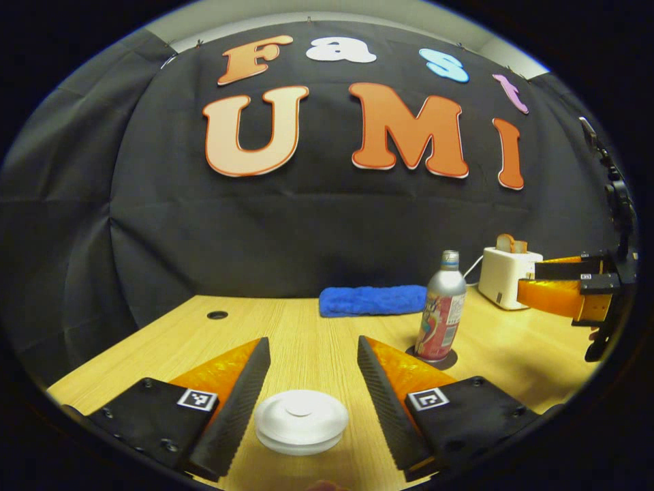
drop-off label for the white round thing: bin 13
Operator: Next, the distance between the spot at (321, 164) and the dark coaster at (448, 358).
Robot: Taking depth into account, the spot at (321, 164) and the dark coaster at (448, 358) are 576 mm apart.
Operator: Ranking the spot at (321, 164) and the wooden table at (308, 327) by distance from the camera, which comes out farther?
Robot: Of the pair the spot at (321, 164) and the wooden table at (308, 327), the one farther out is the spot at (321, 164).
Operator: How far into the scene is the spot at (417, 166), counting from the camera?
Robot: The range from the camera to the spot at (417, 166) is 538 mm.
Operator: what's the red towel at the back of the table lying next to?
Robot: the towel is blue, and it's by the bottle
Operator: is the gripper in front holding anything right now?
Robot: no, its jaws are open with nothing gripped between them.
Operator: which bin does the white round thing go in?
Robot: it goes in bin 13.
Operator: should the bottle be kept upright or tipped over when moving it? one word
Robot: upright
